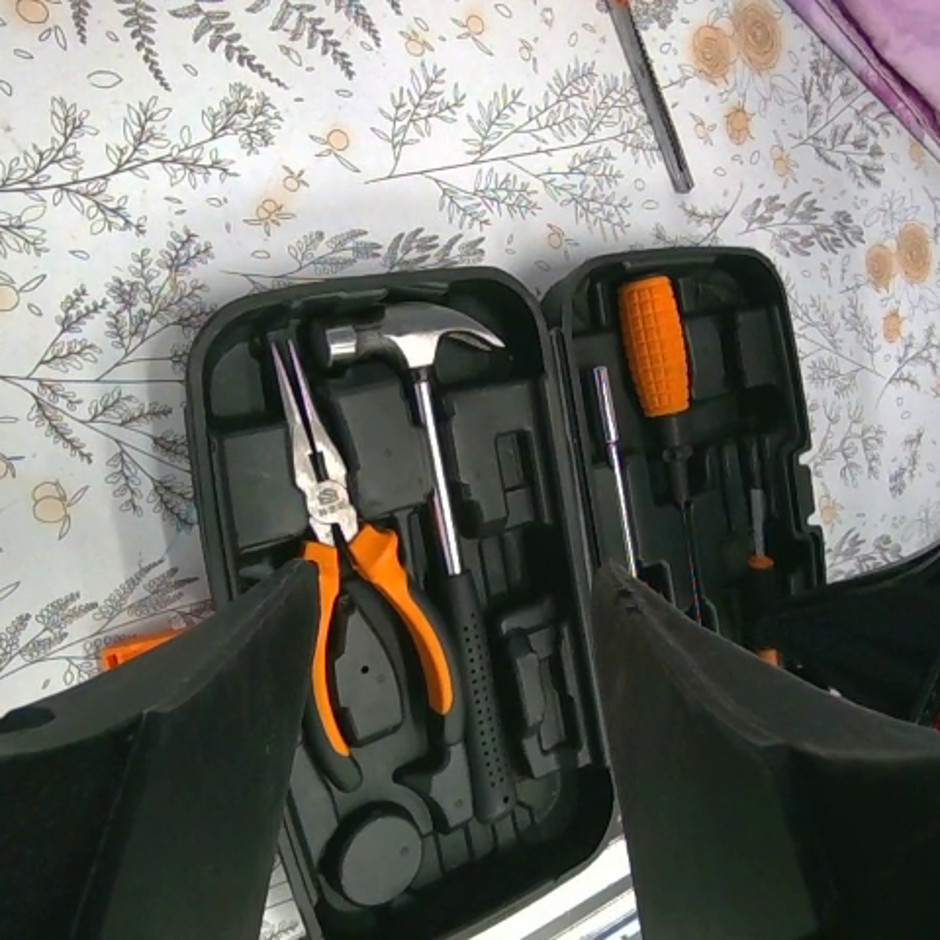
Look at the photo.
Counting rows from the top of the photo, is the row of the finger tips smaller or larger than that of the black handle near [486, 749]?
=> Smaller
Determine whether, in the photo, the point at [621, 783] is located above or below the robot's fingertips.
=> Below
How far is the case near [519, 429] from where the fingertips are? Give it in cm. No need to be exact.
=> 17 centimetres
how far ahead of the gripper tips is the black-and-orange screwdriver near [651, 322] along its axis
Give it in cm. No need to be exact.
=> 19 centimetres
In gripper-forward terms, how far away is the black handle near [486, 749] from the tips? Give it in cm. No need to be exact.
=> 3 centimetres
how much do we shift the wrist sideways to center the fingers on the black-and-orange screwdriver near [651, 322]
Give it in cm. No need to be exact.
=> Right by 8 centimetres
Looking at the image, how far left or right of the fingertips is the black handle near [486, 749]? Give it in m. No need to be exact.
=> Right by 0.01 metres
